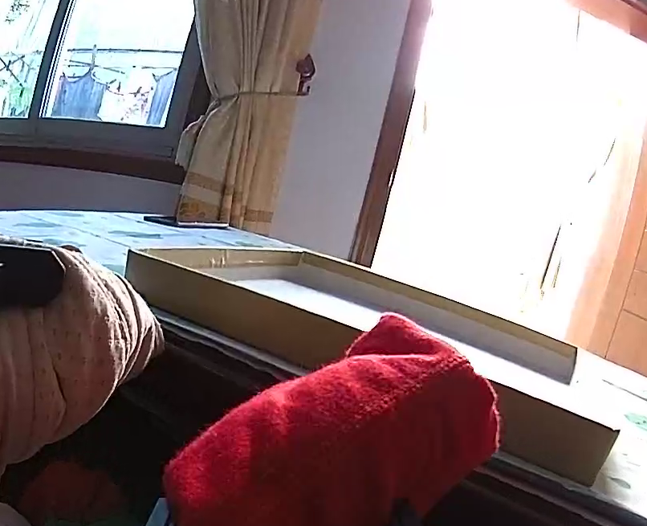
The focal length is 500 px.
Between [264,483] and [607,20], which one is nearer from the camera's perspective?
[264,483]

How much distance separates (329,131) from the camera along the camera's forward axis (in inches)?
52.28

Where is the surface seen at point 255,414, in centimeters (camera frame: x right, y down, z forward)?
(-1.5, 3.3, 10.4)

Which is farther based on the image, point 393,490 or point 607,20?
point 607,20

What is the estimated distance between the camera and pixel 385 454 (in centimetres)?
9.8

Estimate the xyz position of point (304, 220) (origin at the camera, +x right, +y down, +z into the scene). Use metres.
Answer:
(-0.050, -0.118, 1.364)

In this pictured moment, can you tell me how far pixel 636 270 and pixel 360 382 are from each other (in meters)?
1.452

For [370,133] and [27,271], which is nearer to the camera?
[27,271]

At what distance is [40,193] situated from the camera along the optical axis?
4.208 ft

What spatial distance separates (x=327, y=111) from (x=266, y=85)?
180 millimetres

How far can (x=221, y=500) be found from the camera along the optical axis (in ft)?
0.285

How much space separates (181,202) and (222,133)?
205 millimetres

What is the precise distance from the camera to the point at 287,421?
0.326 ft

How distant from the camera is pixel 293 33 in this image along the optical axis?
1.227 metres

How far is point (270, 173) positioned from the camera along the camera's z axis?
4.268 ft

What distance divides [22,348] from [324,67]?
1282 millimetres

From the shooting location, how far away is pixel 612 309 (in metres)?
1.327

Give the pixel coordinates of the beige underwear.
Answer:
[10, 385]
